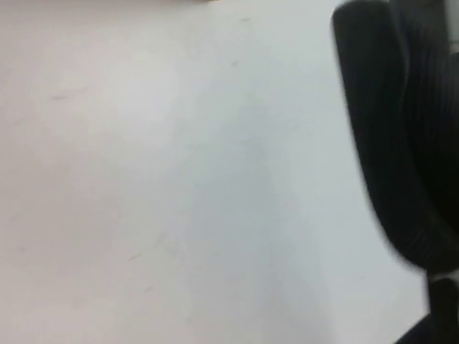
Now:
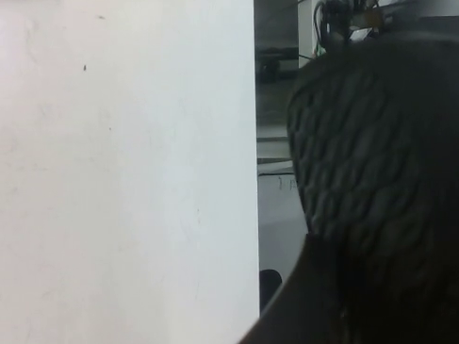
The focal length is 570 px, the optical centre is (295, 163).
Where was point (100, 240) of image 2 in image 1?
[263, 212]
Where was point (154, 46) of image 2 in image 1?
[295, 41]
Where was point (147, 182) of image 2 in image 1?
[301, 162]
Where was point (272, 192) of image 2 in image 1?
hidden
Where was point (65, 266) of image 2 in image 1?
[235, 231]
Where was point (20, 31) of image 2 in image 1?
[179, 35]
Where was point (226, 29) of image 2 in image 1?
hidden
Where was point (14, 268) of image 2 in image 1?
[193, 229]
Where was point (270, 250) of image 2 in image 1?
hidden
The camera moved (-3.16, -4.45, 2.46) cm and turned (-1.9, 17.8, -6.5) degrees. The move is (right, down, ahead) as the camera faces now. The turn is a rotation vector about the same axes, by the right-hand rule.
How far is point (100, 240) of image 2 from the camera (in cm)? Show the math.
Match in image 1: (263, 212)
Lens distortion: small
Corrected for the turn = (263, 212) rotated by (1.9, -17.8, 6.5) degrees = (72, 181)
Disparity in y = 181 - 240 = -59 px
Pixels from centre = 181 - 163 = 18 px
Depth = (focal length × move down - pixels from centre × move ahead) / disparity = (570 × (-4.45) - 18 × 2.46) / (-59) = (-2536.5 - 44.28) / (-59) = -2580.78 / (-59) = 43.7 cm
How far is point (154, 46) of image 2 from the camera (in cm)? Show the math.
Match in image 1: (295, 41)
Lens distortion: small
Corrected for the turn = (295, 41) rotated by (1.9, -17.8, 6.5) degrees = (128, 5)
Disparity in y = 5 - 46 = -41 px
Pixels from centre = 5 - 163 = -158 px
Depth = (focal length × move down - pixels from centre × move ahead) / disparity = (570 × (-4.45) - (-158) × 2.46) / (-41) = (-2536.5 - (-388.68)) / (-41) = -2147.82 / (-41) = 52.4 cm
